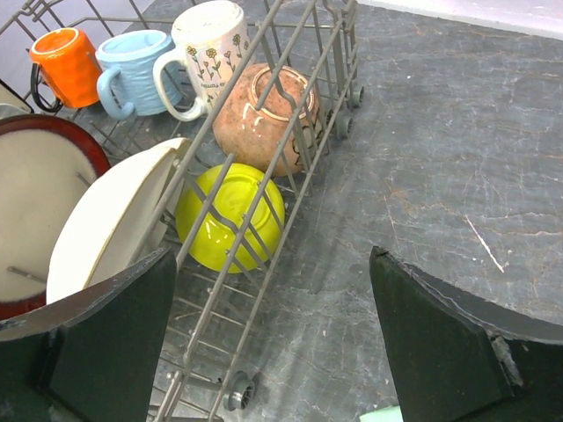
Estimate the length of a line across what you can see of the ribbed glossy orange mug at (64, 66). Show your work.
True size ≈ 11.1 cm
Edge pixels: (63, 28), (67, 106)
Size in pixels = sqrt((67 - 63)^2 + (106 - 28)^2) = 78 px
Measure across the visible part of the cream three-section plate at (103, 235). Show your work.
True size ≈ 5.4 cm
Edge pixels: (92, 184), (136, 248)
Size in pixels = sqrt((136 - 92)^2 + (248 - 184)^2) = 78 px
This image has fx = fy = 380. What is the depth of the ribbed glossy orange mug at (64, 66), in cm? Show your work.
Distance = focal length * true size / size in pixels = 380 * 11.1 / 78 = 54.1 cm
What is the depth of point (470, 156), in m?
0.439
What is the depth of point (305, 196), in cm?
46.7
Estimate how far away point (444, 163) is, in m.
0.442
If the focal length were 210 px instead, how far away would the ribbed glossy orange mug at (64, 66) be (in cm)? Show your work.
Distance = focal length * true size / size in pixels = 210 * 11.1 / 78 = 29.9 cm
